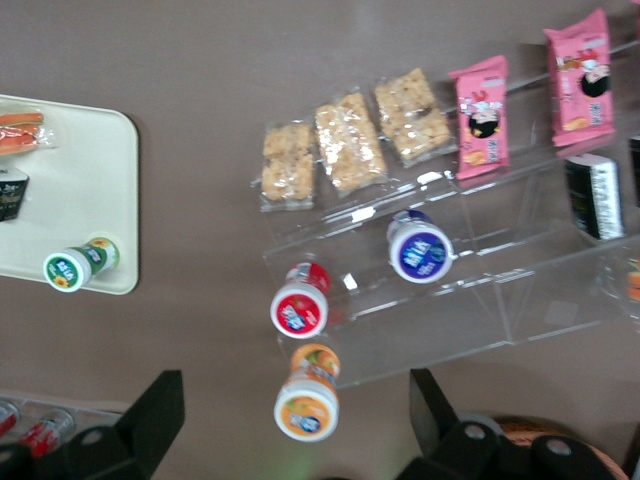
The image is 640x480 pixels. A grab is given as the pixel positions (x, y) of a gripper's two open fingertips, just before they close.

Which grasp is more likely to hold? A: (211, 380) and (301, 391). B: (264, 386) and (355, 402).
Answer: B

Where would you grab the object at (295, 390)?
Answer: [[270, 386], [349, 403]]

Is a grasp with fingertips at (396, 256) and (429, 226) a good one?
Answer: No

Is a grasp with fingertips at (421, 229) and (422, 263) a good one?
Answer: No

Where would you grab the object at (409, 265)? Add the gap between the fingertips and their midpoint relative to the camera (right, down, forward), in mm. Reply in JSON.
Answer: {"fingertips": [[381, 262], [454, 229]], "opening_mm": 77, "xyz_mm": [91, 6, 380]}

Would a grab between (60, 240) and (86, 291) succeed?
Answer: Yes

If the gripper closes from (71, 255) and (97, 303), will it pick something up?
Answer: No

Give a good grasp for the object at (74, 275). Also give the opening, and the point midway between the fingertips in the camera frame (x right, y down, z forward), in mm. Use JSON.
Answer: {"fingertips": [[63, 241], [93, 288]], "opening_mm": 74, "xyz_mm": [-333, 33, 518]}

